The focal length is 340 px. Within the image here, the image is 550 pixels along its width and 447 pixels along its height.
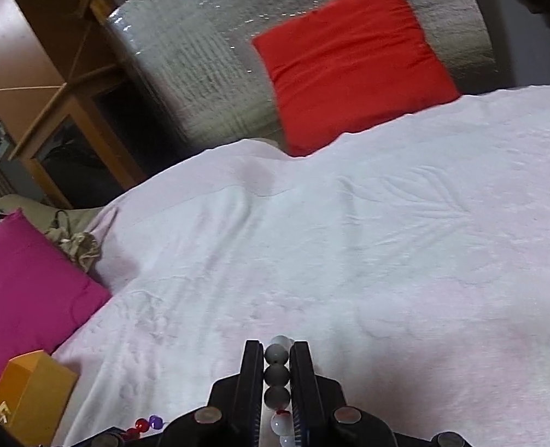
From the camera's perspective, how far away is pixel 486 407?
13.4 cm

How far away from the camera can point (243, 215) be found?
0.491 metres

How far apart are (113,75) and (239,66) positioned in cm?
40.4

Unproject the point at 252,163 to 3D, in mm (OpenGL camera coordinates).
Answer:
(-40, 105, -587)

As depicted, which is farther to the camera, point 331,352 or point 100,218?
point 100,218

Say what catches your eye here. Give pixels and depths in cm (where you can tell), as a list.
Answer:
- magenta cushion (10, 293): 47.7 cm
- white bead bracelet (279, 378)

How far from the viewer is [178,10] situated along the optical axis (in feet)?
2.549

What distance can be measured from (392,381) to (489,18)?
3.037ft

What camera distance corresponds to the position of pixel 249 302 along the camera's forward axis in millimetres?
315

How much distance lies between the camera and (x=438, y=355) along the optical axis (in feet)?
0.579

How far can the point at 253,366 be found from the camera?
9.9cm

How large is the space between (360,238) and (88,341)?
424 millimetres

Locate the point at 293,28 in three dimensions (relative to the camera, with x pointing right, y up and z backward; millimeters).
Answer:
(47, 487, -737)

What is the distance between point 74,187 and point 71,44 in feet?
1.583

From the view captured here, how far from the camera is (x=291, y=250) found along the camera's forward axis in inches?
14.14

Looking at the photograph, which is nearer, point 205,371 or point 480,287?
point 480,287

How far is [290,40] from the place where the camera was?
744 mm

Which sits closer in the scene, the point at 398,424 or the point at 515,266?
the point at 398,424
